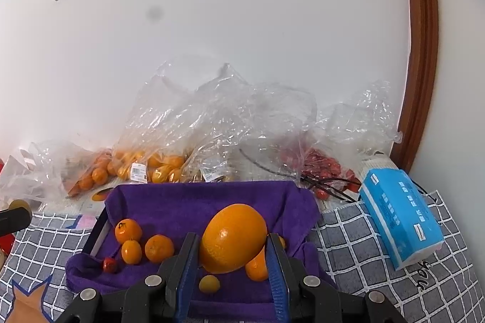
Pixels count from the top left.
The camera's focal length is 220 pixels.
Query: Give your best guess for how wide the large orange seen at (232, 238) is. (in m) Reply in plain English.
Result: Around 0.041 metres across.
Query: Depth reading at the large orange seen at (232, 238) in m? Reply in plain English.
Result: That's 0.105 metres.
